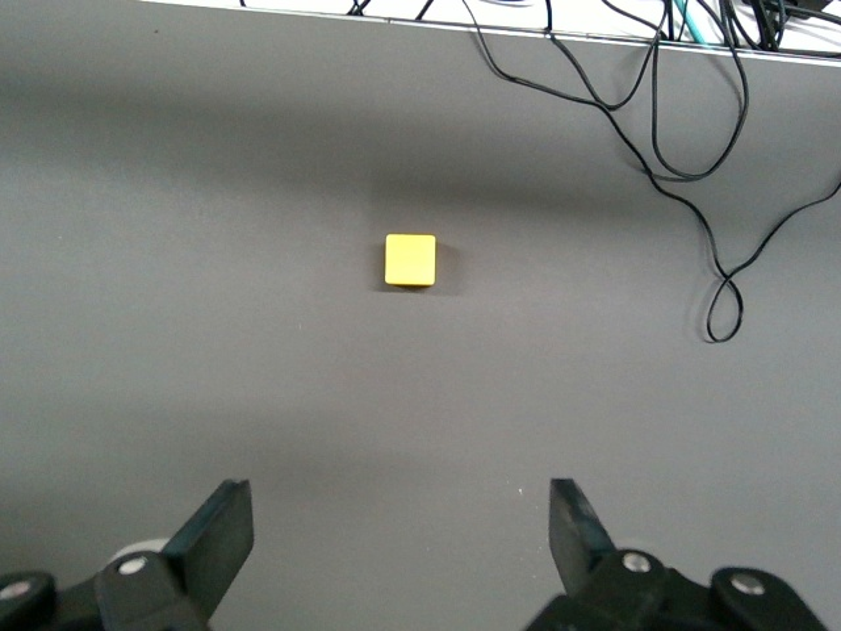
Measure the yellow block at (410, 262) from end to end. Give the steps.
Actual size ≈ 5.2 cm
Opposite edges: (410, 234), (410, 285)
Apparent size = 285 − 234 = 51 px
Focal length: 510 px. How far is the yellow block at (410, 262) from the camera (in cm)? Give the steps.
Depth = focal length × actual size / apparent size = 510 × 5.2 / 51 = 52.0 cm
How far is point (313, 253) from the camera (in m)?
0.563
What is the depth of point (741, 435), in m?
0.567
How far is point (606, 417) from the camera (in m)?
0.567
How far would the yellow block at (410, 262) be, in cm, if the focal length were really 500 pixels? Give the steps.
Depth = focal length × actual size / apparent size = 500 × 5.2 / 51 = 51.0 cm
